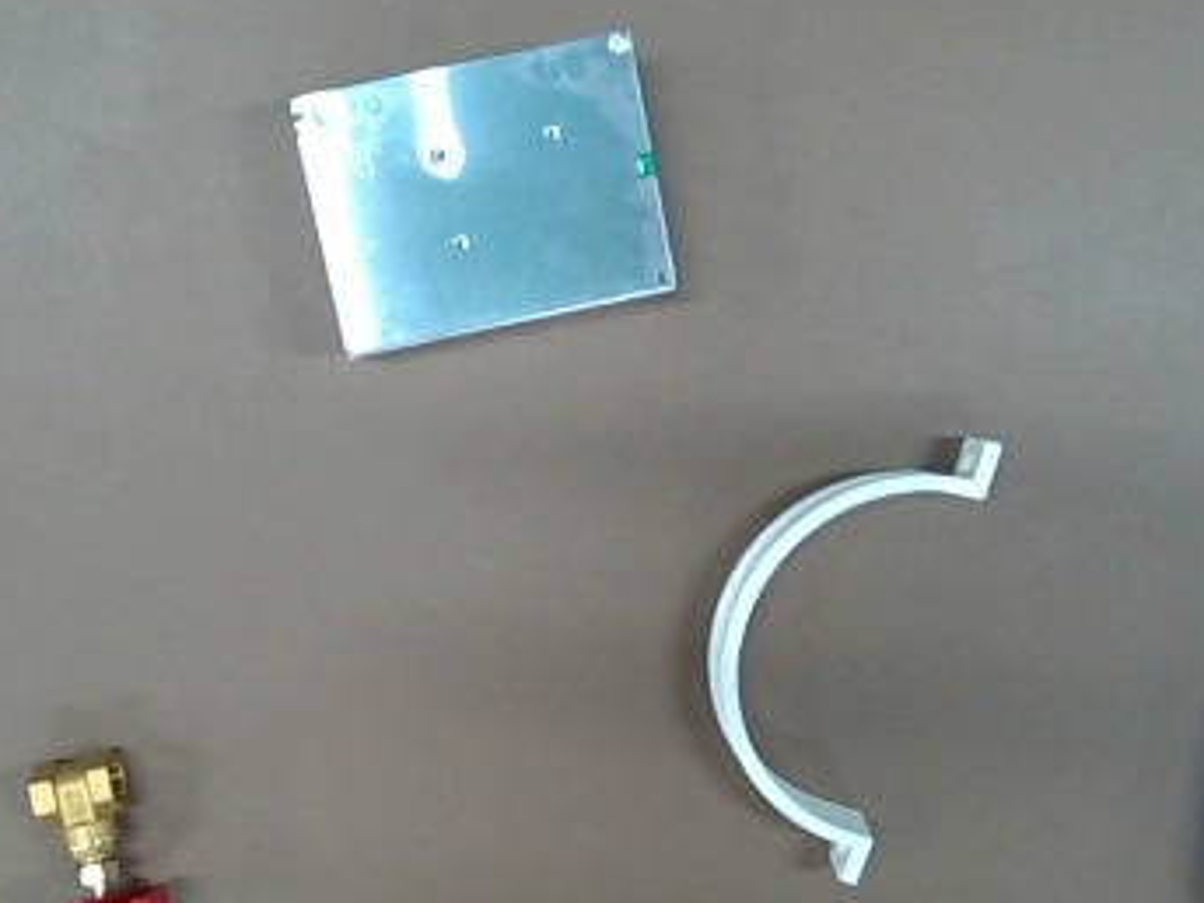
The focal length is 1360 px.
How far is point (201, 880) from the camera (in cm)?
59.4
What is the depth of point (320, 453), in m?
0.566
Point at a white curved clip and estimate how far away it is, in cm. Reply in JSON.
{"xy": [838, 827], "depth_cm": 58.1}
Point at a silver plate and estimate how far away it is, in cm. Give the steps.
Pixel: (481, 190)
Opposite edges: (320, 228), (652, 158)
Apparent size = √((652 − 320)² + (228 − 158)²) = 339 px
Actual size ≈ 12.9 cm
Distance from the camera = focal length × actual size ÷ apparent size = 1360 × 12.9 ÷ 339 = 51.8 cm
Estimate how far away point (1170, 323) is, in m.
0.580
